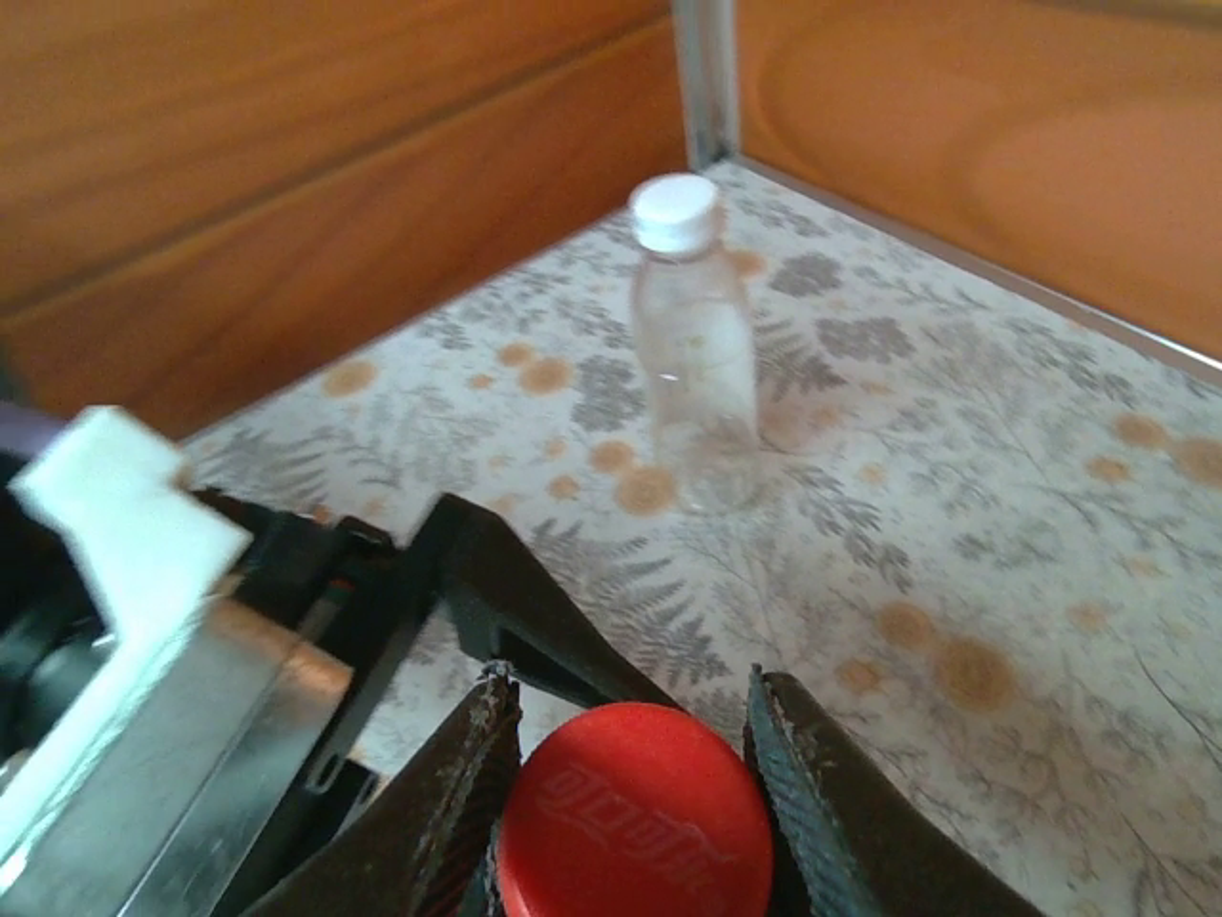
The red cap at x=634, y=812 has a depth from the camera of 2.5 in.
The span of the white cap at x=676, y=209 from edge to edge is 1.5 in.
In the real scene, the white cap at x=676, y=209 and the labelled bottle at x=690, y=295 are separated by 1.7 in, point to point.
The z-distance from the camera to the white cap at x=676, y=209 is 12.8 in.
The labelled bottle is approximately 2.3 in in width.
The distance from the camera to the labelled bottle is 13.9 in.
